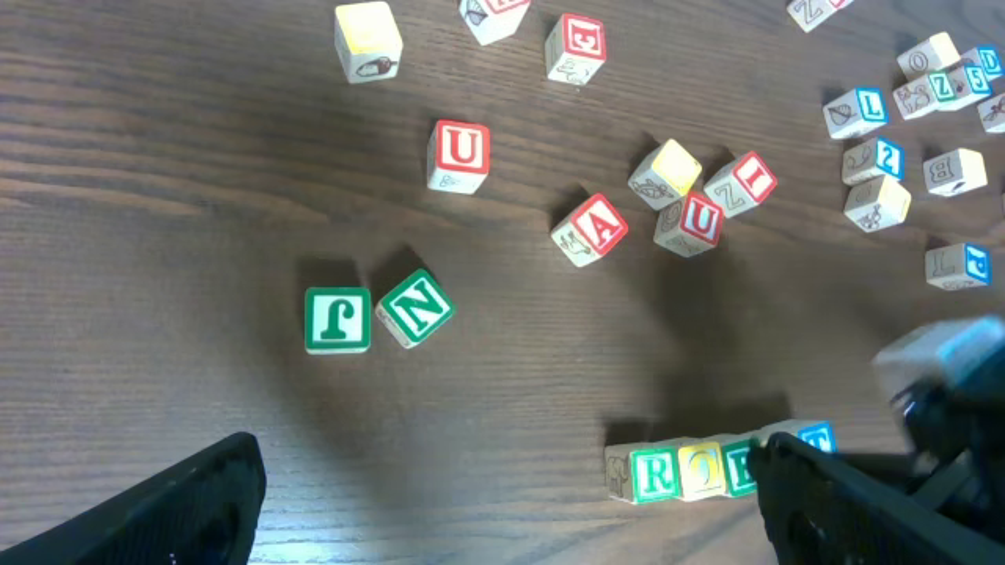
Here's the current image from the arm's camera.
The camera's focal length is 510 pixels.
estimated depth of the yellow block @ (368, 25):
28.3 centimetres
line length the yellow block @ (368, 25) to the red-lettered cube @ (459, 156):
8.8 centimetres
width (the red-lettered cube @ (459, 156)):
3.5 centimetres
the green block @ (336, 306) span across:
3.0 centimetres
